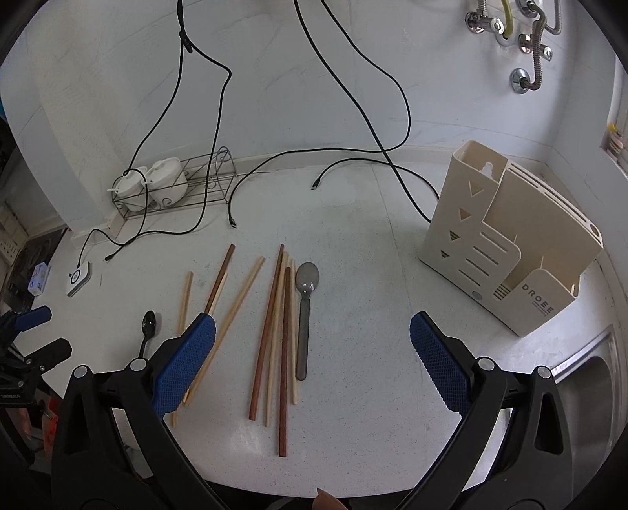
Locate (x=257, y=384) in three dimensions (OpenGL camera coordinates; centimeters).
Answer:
(-6.2, -15.4, -23.7)

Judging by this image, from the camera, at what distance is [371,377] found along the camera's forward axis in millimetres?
233

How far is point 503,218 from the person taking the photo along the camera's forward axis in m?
0.210

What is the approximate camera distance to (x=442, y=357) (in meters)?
0.079

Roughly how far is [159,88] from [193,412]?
1.825 feet

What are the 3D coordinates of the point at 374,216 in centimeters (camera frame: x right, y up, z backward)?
(10.2, 5.1, -38.2)

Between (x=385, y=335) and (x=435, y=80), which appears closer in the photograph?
(x=385, y=335)

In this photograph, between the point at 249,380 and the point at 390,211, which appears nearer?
the point at 249,380

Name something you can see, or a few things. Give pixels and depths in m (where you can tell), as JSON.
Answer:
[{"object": "steel sink", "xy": [589, 392]}, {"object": "beige utensil holder", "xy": [506, 243], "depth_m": 0.187}, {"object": "black spoon", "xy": [148, 328], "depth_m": 0.278}, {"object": "grey spoon", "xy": [304, 314], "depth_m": 0.289}]

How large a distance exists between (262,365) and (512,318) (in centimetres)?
32.0

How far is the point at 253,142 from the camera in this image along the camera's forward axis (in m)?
0.456

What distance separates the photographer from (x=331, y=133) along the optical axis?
442mm

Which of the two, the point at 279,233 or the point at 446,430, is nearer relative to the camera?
the point at 446,430

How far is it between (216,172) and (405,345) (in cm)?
49.5

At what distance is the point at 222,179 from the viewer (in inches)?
19.54

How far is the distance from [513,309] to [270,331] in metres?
0.310

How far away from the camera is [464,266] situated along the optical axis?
0.253 m

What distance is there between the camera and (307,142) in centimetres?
46.0
